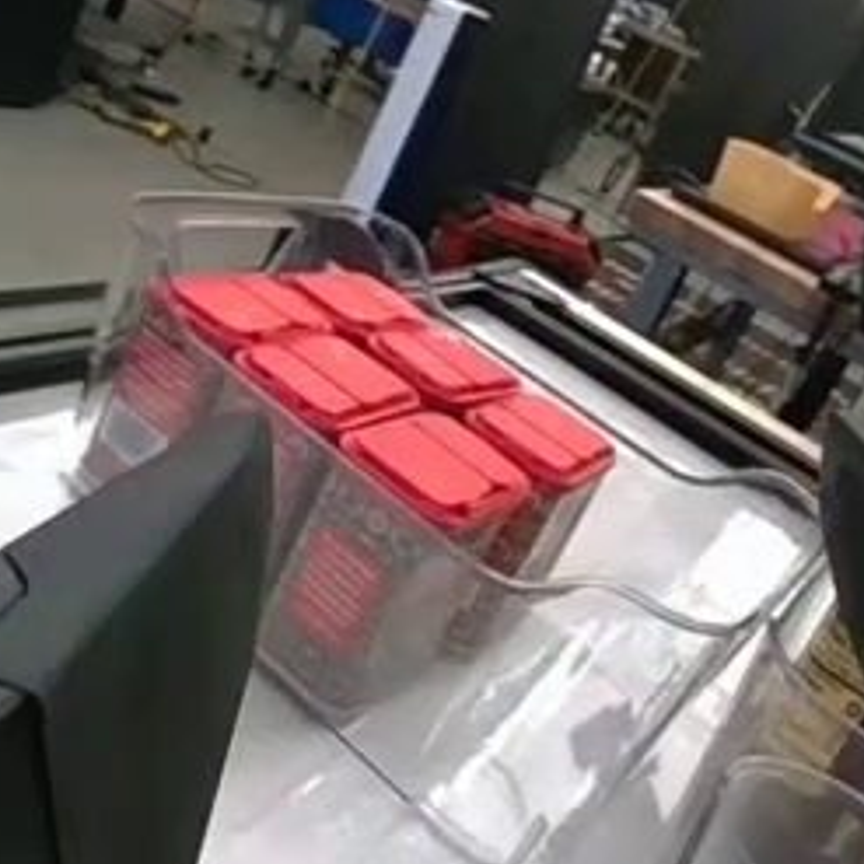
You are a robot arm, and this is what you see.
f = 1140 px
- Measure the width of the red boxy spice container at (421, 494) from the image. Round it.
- 0.06 meters.
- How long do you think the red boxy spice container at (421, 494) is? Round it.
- 0.10 meters.
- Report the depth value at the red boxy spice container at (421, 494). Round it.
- 0.34 meters.
